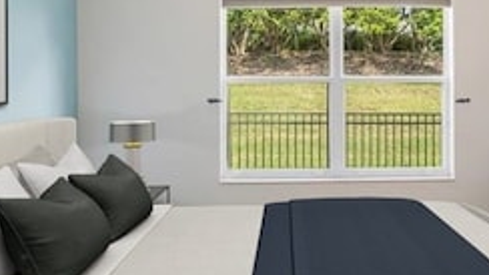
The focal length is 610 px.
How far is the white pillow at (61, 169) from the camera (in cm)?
248.8
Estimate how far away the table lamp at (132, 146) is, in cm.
380.6
